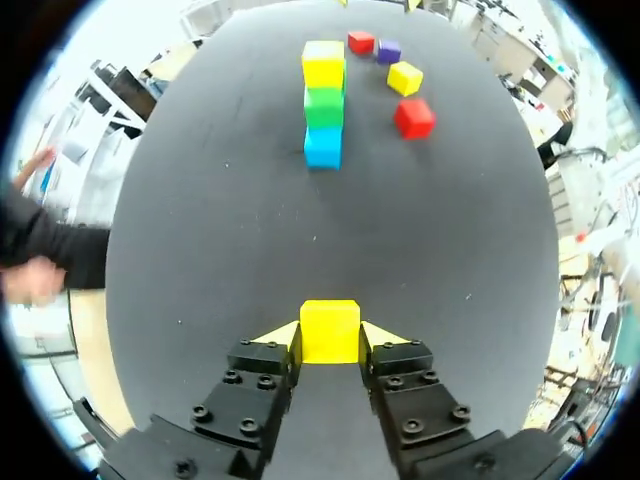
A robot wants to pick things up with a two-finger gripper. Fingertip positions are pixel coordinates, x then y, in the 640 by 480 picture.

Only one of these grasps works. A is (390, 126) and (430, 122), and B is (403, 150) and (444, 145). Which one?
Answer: A

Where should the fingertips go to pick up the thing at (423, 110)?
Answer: [[393, 100], [431, 154]]

